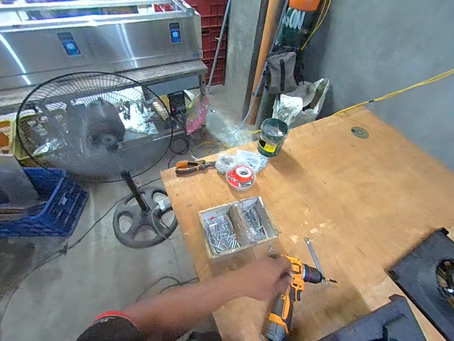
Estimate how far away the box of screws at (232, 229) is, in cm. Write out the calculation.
Edges: (206, 250), (276, 230)
Physical span parallel to the image plane ≈ 23.5 cm
Span in the image = sqrt((276 - 206)^2 + (250 - 230)^2) = 73 px
Focal length ≈ 200 px
Depth = focal length * physical span / span in the image = 200 * 23.5 / 73 = 64.4 cm
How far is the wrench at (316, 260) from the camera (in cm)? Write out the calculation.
Edges: (306, 237), (324, 283)
Physical span parallel to the image plane ≈ 15.6 cm
Span in the image = sqrt((324 - 306)^2 + (283 - 237)^2) = 49 px
Depth = focal length * physical span / span in the image = 200 * 15.6 / 49 = 63.7 cm
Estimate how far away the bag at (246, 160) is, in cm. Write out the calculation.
Edges: (215, 162), (268, 160)
Physical span parallel to the image plane ≈ 22.4 cm
Span in the image = sqrt((268 - 215)^2 + (162 - 160)^2) = 53 px
Depth = focal length * physical span / span in the image = 200 * 22.4 / 53 = 84.5 cm
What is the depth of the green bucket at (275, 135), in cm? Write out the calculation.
Edges: (279, 119), (262, 155)
Physical span parallel to the image plane ≈ 17.3 cm
Span in the image = sqrt((279 - 262)^2 + (155 - 119)^2) = 40 px
Depth = focal length * physical span / span in the image = 200 * 17.3 / 40 = 86.5 cm
